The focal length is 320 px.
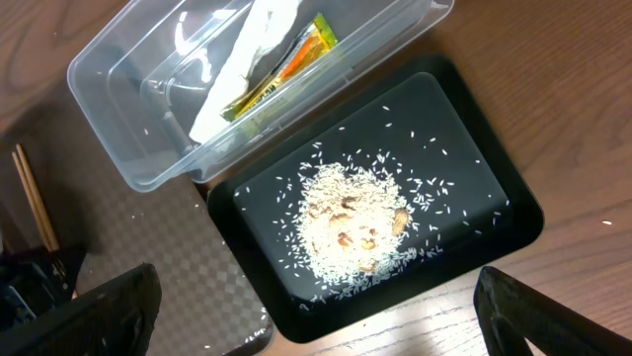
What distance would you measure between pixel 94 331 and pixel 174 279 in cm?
36.4

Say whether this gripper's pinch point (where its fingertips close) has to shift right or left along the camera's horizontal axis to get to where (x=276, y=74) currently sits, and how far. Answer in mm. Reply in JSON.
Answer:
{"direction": "left", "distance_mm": 35}

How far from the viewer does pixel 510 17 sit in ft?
0.914

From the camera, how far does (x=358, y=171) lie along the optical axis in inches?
12.89

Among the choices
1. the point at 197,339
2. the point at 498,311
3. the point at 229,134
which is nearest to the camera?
the point at 498,311

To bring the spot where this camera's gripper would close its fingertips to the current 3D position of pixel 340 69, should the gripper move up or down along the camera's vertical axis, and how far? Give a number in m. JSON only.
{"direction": "up", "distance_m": 0.135}

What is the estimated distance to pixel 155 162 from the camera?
301mm

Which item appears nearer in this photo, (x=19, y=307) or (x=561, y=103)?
(x=561, y=103)

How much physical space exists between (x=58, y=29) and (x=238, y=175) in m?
0.296

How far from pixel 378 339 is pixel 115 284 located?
1.083 ft

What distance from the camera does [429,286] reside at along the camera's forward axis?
12.17 inches

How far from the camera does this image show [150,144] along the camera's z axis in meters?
0.315

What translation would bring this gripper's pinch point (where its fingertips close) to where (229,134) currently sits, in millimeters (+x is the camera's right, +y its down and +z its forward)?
(-67, -68, 164)

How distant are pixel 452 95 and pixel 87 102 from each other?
0.326 metres

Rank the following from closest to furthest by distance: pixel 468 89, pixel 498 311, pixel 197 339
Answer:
pixel 498 311 < pixel 468 89 < pixel 197 339

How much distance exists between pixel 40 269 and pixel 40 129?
19.3cm

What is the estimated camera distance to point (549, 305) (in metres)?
0.069

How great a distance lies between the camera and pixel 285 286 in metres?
0.365

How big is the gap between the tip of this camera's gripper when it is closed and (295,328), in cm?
28.6

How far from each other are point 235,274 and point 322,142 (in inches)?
7.31

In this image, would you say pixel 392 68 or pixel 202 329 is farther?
pixel 202 329

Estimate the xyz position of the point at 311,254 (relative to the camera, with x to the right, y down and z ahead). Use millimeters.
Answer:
(-2, 85, 351)

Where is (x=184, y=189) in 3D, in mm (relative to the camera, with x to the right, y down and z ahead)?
(-153, 15, 379)

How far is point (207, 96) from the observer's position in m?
0.354

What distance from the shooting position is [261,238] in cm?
36.4

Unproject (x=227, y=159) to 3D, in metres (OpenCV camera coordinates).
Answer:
(-0.096, -0.019, 0.359)

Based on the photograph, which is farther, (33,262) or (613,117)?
(33,262)
